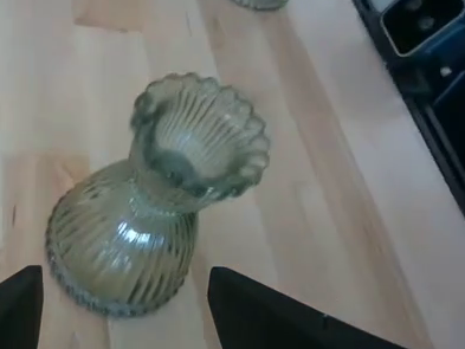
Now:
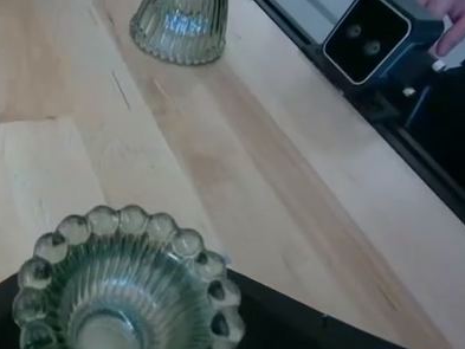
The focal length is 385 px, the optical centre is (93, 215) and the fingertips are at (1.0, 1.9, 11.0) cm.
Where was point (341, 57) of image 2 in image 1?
[395, 28]
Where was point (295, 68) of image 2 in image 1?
[349, 30]
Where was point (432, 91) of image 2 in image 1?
out of view
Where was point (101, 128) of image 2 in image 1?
[163, 49]
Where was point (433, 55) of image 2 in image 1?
out of view
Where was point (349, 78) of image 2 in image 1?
[395, 49]
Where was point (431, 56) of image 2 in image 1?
out of view
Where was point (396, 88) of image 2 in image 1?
[436, 66]
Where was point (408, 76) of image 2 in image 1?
[450, 56]
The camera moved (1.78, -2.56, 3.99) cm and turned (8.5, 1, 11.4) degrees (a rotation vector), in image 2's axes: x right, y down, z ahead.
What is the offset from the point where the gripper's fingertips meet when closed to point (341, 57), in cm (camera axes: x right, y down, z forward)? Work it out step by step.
In image 1: (395, 28)
Lens distortion: small, but the shift is too small to rely on once the turn is undone
Depth: about 25.5 cm
Right of the camera: about 16.7 cm
Down from the camera: about -10.7 cm
From the fingertips = (right, down, depth) - fingertips = (16.7, -10.7, 25.5) - (1.0, 1.9, 11.0) = (15.7, -12.6, 14.5) cm
Between the fingers? no
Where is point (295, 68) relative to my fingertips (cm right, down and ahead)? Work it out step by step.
In image 1: (349, 30)
Lens distortion: small, but the shift is too small to rely on once the turn is undone
Depth: about 26.7 cm
Right of the camera: about 14.2 cm
Down from the camera: about -10.4 cm
From the fingertips = (right, down, depth) - fingertips = (14.2, -10.4, 26.7) - (1.0, 1.9, 11.0) = (13.2, -12.3, 15.7) cm
Between the fingers? no
